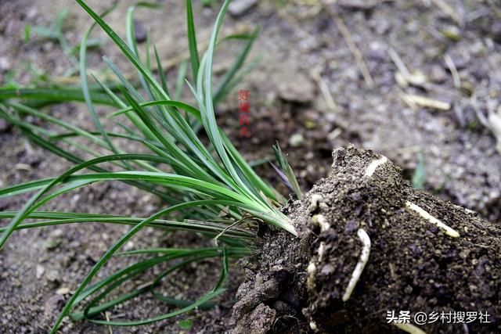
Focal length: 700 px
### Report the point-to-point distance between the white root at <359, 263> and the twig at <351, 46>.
20.9 cm.

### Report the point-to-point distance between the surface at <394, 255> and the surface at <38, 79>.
23.6 cm.

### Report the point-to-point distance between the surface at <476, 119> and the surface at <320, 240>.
17.6 cm.

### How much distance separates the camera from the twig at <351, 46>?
44.0 cm.

